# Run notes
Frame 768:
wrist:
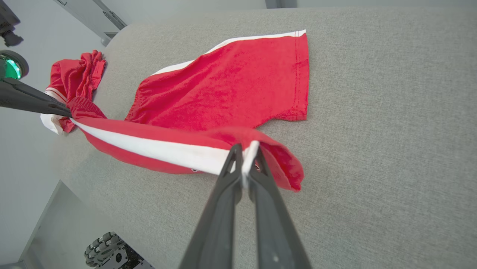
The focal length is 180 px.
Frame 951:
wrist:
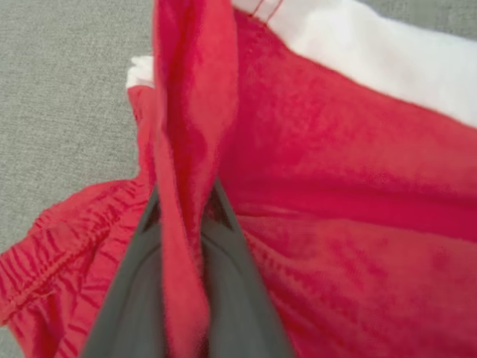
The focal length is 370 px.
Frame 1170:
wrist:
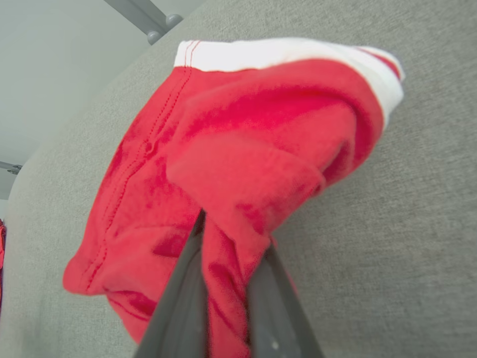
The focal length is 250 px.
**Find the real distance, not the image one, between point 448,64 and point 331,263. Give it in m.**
0.116 m

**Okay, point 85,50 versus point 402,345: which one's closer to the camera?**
point 402,345

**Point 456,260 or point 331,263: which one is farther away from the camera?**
point 331,263

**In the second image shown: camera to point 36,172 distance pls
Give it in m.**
0.180 m

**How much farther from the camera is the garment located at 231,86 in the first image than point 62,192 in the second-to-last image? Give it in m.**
0.118 m

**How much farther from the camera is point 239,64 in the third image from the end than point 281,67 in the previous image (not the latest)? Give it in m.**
0.164 m

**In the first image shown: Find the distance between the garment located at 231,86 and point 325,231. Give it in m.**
0.228 m

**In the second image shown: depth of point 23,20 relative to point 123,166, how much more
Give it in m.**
0.061 m

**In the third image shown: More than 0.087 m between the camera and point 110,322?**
yep

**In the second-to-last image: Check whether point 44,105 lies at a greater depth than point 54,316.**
yep

